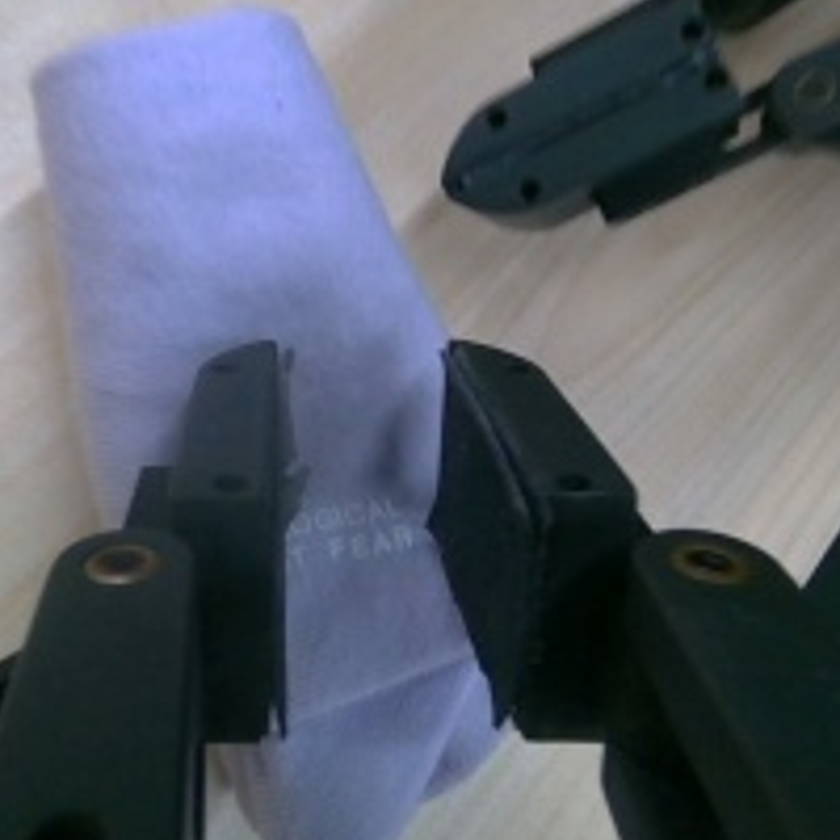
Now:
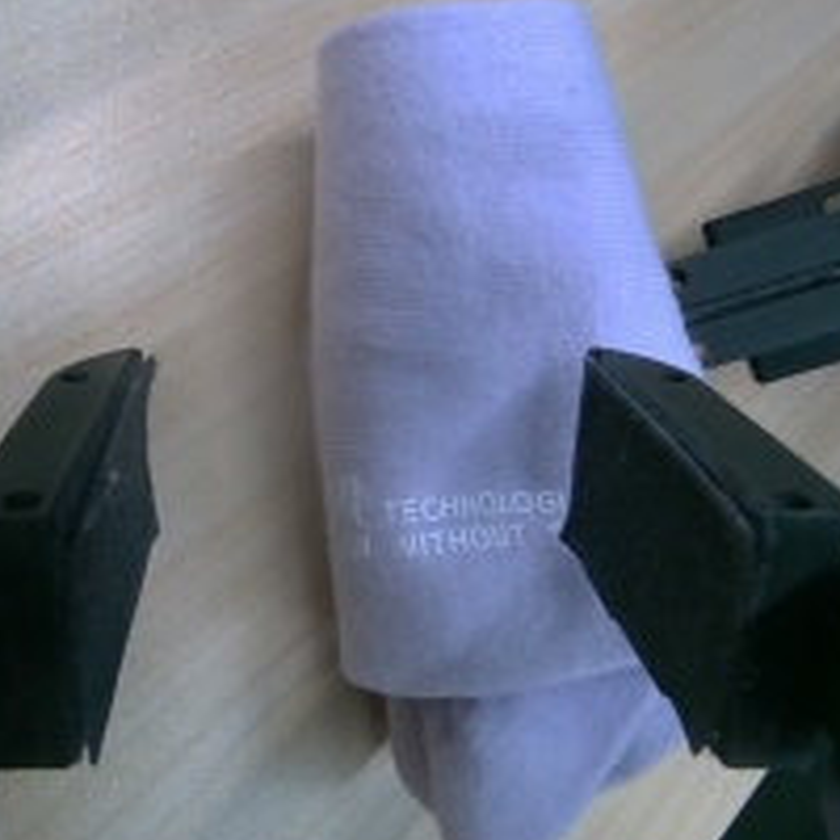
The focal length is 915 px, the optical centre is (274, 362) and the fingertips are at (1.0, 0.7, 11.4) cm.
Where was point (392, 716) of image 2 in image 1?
[225, 761]
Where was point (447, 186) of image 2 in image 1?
[164, 219]
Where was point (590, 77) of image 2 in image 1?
[297, 87]
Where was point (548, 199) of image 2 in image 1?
[271, 218]
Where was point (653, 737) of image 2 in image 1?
[471, 729]
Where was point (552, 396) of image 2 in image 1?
[316, 411]
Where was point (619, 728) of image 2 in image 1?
[433, 731]
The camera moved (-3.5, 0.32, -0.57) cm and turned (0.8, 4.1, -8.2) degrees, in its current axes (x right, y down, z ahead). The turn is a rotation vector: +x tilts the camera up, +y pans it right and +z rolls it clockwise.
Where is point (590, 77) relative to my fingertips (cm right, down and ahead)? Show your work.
Same point in image 1: (297, 87)
Lens distortion: small
Without the rotation = (297, 87) rotated by (-0.8, -4.1, 8.2) degrees = (270, 102)
Disparity in x = 270 − 590 = -320 px
Pixels from centre = 270 − 274 = -4 px
Depth = (focal length × move right − pixels from centre × move ahead) ÷ disparity = (915 × (-3.5) − (-4) × (-0.57)) ÷ (-320) = (-3202.5 − 2.28) ÷ (-320) = -3204.78 ÷ (-320) = 10.0 cm
Right of the camera = (x − centre x) × depth ÷ focal length = (590 − 274) × 10.0 ÷ 915 = 3.5 cm
Down from the camera = (y − centre y) × depth ÷ focal length = (77 − 362) × 10.0 ÷ 915 = -3.1 cm
Offset = (right, down, depth) − fingertips = (3.5, -3.1, 10.0) − (1.0, 0.7, 11.4) = (2.5, -3.8, -1.4) cm
Between the fingers? no
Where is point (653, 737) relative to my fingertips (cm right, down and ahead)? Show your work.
Same point in image 1: (471, 729)
Lens distortion: small
Without the rotation = (471, 729) rotated by (-0.8, -4.1, 8.2) degrees = (350, 760)
Disparity in x = 350 − 653 = -303 px
Pixels from centre = 350 − 274 = 76 px
Depth = (focal length × move right − pixels from centre × move ahead) ÷ disparity = (915 × (-3.5) − 76 × (-0.57)) ÷ (-303) = (-3202.5 − (-43.32)) ÷ (-303) = -3159.18 ÷ (-303) = 10.4 cm
Right of the camera = (x − centre x) × depth ÷ focal length = (653 − 274) × 10.4 ÷ 915 = 4.3 cm
Down from the camera = (y − centre y) × depth ÷ focal length = (737 − 362) × 10.4 ÷ 915 = 4.3 cm
Offset = (right, down, depth) − fingertips = (4.3, 4.3, 10.4) − (1.0, 0.7, 11.4) = (3.3, 3.6, -1.0) cm
Between the fingers? no
